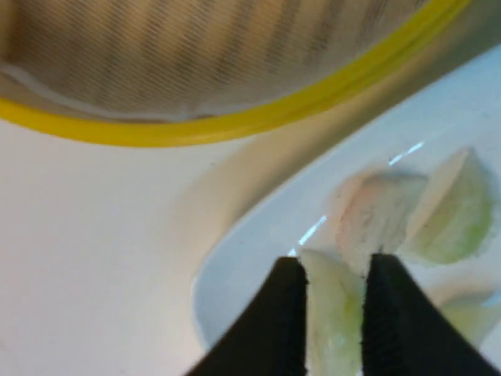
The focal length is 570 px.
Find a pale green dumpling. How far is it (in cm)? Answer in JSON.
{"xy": [456, 232], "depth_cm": 21.6}
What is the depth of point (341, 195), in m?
0.21
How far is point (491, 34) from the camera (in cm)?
20.5
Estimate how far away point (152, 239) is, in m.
0.23
